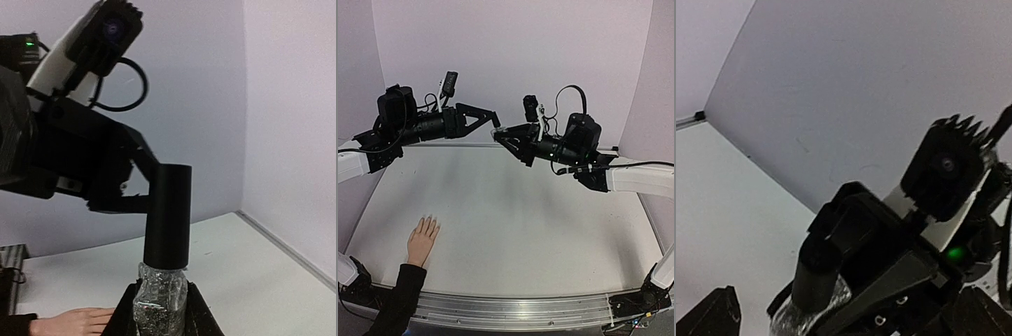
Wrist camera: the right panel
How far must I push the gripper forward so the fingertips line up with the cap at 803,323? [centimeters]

1.2 cm

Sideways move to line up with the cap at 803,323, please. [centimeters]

left by 2.0 cm

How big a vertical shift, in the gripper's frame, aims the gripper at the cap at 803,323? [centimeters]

down by 3.1 cm

